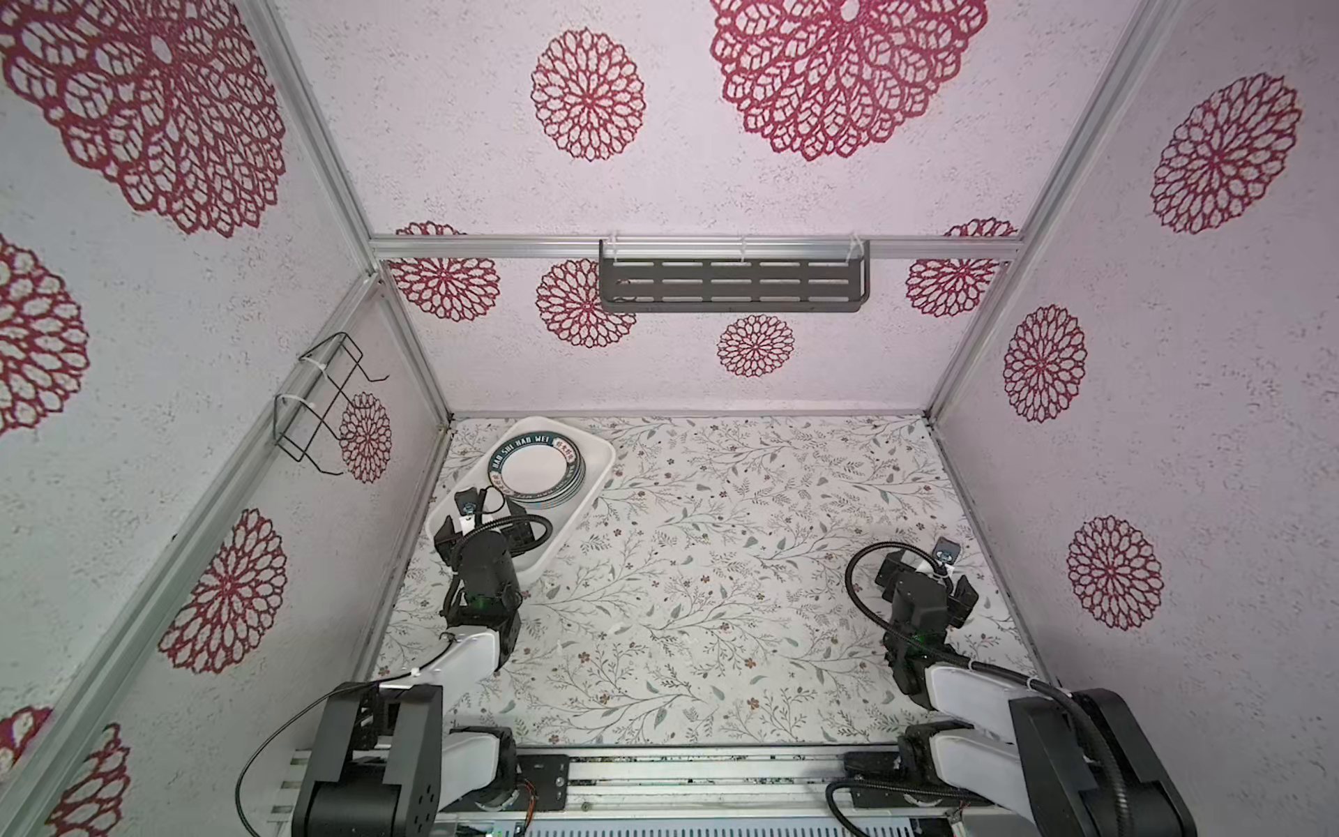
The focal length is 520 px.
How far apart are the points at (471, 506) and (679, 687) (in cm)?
44.2
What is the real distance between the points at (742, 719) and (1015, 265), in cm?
95.1
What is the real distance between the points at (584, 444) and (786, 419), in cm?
48.6
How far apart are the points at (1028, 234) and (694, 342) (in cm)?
64.1
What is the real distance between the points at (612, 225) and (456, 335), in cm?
42.9
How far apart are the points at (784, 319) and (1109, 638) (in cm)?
78.4
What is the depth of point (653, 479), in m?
1.124
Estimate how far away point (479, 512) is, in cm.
71.9
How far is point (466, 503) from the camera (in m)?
0.724
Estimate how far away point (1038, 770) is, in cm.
45.0
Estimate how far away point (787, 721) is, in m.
0.813
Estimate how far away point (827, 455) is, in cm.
117.7
